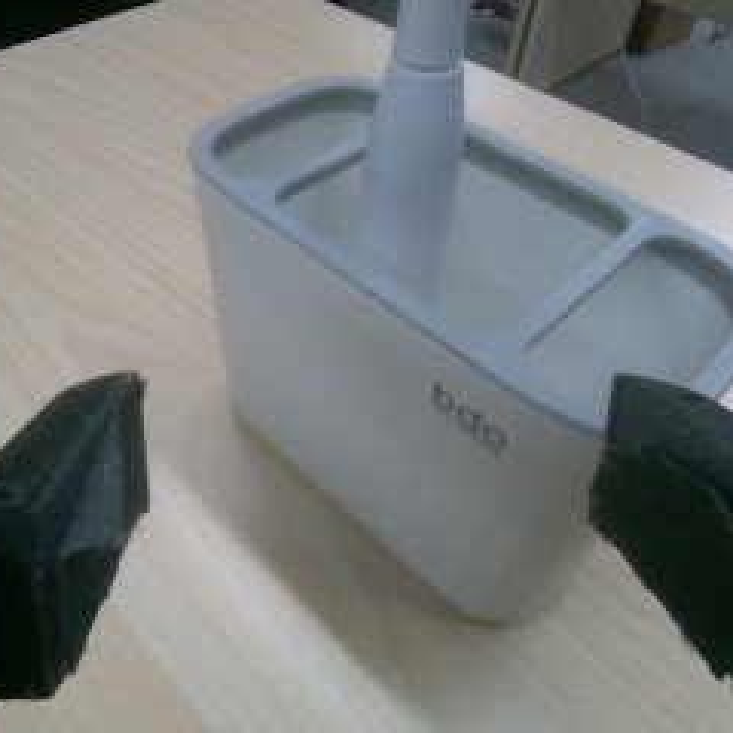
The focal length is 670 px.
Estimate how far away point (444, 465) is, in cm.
16.9
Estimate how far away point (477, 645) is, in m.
0.213
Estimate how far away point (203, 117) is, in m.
0.408
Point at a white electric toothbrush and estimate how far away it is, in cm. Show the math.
Position in the image: (416, 126)
Opposite edges: (371, 139), (462, 152)
Size in the image = √((462 - 371)² + (152 - 139)²) = 92 px
Actual size ≈ 2.1 cm
Depth = focal length · actual size / size in the image = 670 · 2.1 / 92 = 15.3 cm
